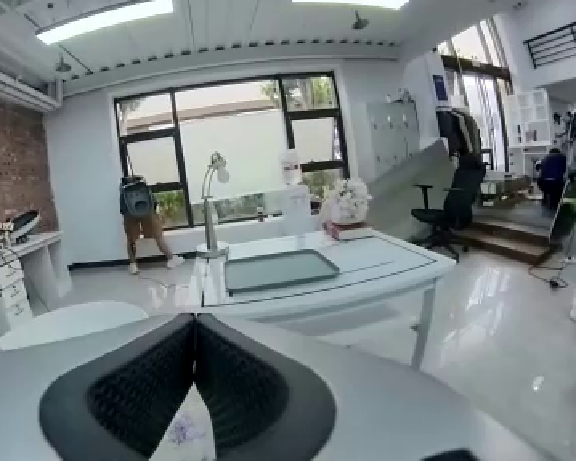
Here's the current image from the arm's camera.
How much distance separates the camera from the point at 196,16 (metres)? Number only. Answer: 1.842
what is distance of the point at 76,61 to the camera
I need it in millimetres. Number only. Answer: 1741
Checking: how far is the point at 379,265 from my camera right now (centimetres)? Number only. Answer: 78.3
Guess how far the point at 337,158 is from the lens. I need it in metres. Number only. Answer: 3.957
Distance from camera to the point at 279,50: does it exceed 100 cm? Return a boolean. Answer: true
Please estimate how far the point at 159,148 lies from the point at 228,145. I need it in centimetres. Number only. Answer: 105.3
